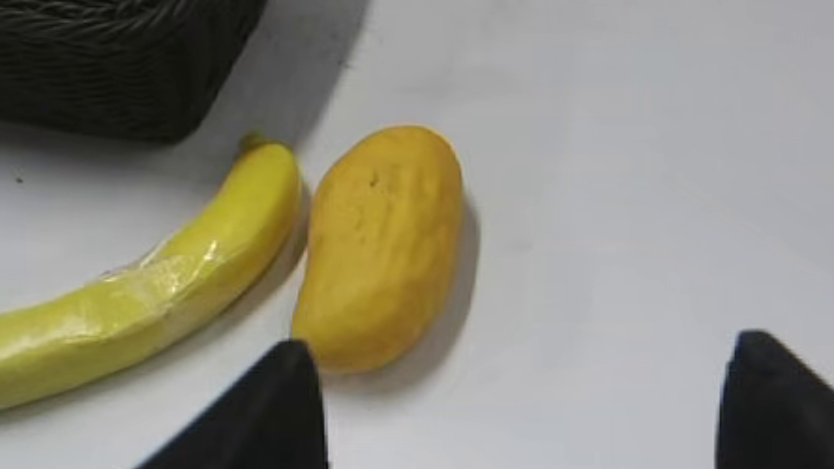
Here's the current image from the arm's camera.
fingertip-to-banana distance	29.5 cm
sideways offset of the plump smooth orange-yellow fruit at (388, 203) from fingertips	left by 5.1 cm
TCP to the plump smooth orange-yellow fruit at (388, 203) along tool axis	23.6 cm
